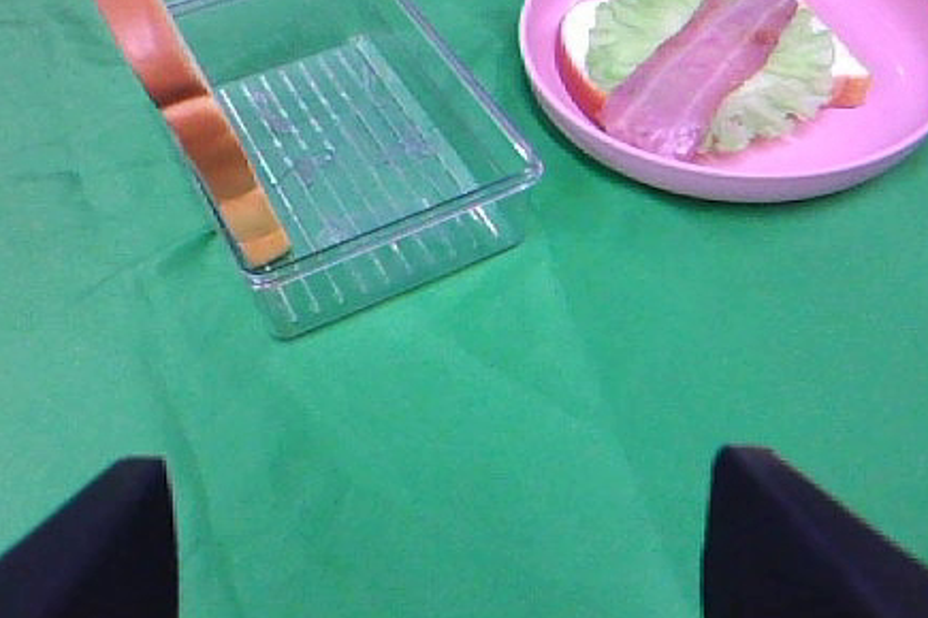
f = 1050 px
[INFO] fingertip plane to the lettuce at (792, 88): 38.4 cm
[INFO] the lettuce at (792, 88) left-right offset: right 17.2 cm
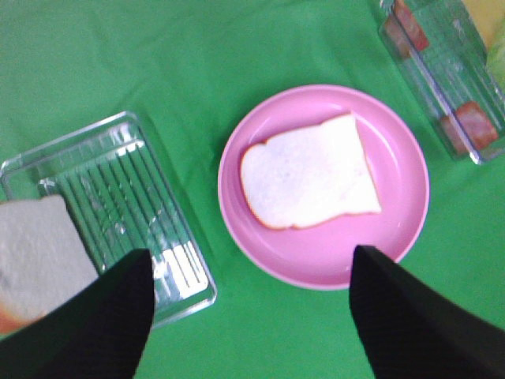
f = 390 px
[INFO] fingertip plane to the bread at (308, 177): 26.3 cm
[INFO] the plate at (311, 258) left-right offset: right 6.5 cm
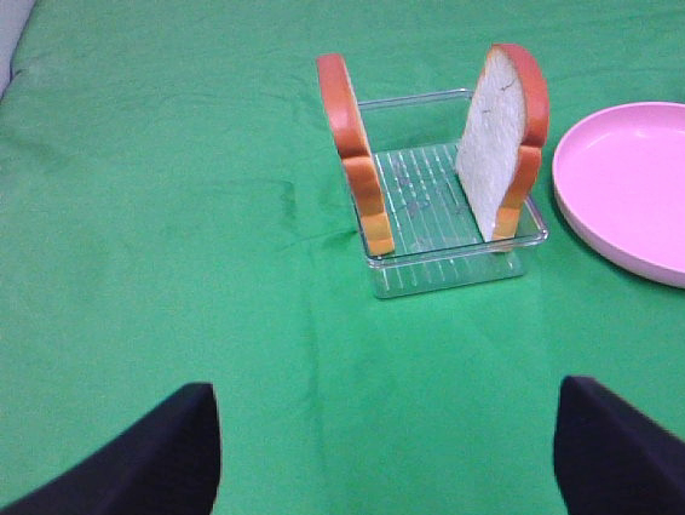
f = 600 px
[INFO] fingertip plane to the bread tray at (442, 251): 28.7 cm
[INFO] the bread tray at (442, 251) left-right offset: right 4.4 cm
